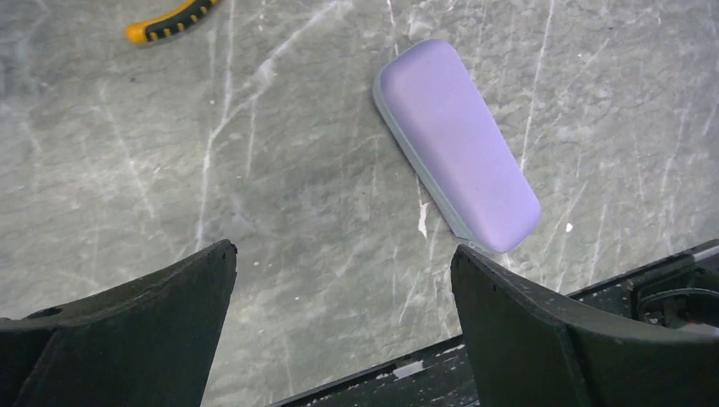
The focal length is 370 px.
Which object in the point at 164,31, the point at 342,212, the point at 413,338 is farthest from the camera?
the point at 413,338

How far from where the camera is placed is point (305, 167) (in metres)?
0.294

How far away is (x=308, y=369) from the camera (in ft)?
1.007

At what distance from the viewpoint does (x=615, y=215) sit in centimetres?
41.3

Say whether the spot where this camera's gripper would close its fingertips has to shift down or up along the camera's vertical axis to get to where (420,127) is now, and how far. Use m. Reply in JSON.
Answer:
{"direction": "up", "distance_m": 0.075}

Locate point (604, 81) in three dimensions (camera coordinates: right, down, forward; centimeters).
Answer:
(26.7, -13.5, 39.3)

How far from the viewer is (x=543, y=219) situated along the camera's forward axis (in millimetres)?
378

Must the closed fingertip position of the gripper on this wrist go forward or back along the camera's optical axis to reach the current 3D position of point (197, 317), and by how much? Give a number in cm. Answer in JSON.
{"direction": "back", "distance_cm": 3.7}

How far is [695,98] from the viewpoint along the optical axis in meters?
0.444

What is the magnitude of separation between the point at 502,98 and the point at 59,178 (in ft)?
1.199

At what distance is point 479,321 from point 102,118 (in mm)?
268

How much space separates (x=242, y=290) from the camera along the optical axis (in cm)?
28.5

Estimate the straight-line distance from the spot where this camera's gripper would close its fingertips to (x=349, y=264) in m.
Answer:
0.166

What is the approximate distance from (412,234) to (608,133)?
0.261 meters

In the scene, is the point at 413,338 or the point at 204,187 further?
the point at 413,338

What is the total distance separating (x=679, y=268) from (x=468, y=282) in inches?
19.41

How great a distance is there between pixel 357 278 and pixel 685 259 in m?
0.437

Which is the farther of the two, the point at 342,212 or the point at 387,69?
the point at 342,212

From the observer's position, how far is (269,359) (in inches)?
11.62

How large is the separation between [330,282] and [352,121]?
13.6 cm

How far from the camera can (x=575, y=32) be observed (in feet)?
1.233

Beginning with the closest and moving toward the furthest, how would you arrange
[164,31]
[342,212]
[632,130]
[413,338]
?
1. [164,31]
2. [342,212]
3. [413,338]
4. [632,130]

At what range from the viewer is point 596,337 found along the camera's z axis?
59 mm

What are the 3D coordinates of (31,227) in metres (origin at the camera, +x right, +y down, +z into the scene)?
(-0.215, 0.014, 0.238)

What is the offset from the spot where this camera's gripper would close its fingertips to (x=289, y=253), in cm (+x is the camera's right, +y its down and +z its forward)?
(-4.9, 2.1, 14.5)

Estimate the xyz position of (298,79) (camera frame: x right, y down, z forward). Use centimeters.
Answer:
(-4.7, -9.9, 28.7)

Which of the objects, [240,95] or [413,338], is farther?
[413,338]
